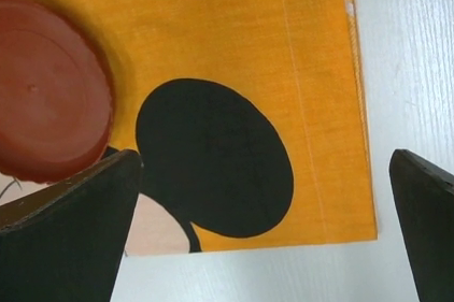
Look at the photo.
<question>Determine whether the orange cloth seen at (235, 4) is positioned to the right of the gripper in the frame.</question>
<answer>no</answer>
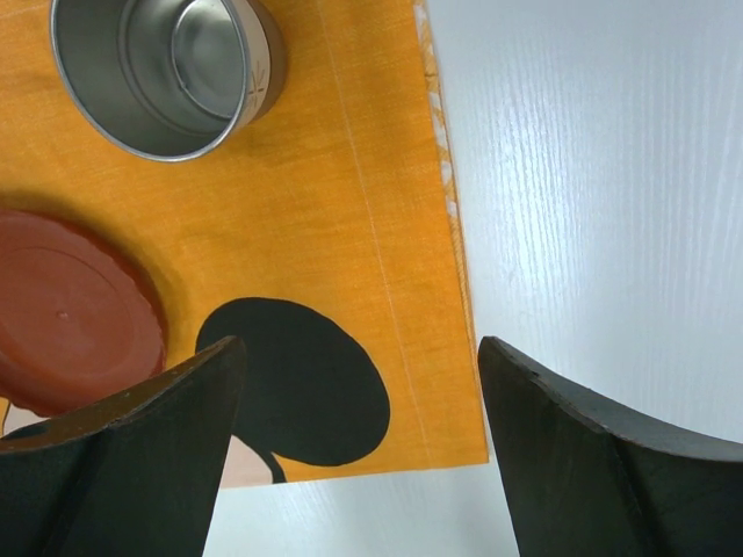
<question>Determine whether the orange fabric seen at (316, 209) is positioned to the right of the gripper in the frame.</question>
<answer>no</answer>
